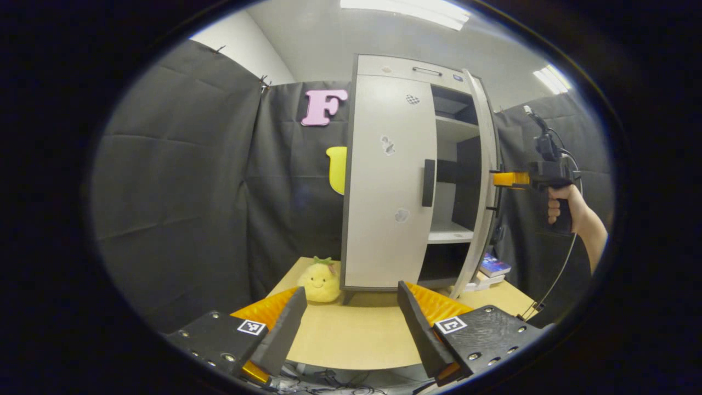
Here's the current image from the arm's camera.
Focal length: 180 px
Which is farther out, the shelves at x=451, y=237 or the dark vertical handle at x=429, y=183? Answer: That would be the shelves.
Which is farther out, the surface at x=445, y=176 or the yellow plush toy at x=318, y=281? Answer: That would be the surface at x=445, y=176.
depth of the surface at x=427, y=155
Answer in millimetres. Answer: The camera is 494 mm from the surface at x=427, y=155.
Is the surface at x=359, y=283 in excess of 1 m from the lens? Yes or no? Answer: no
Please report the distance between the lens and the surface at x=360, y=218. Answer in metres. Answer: It's roughly 0.533 m from the lens.
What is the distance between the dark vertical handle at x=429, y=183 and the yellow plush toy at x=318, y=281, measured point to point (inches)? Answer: 23.0 in or so.
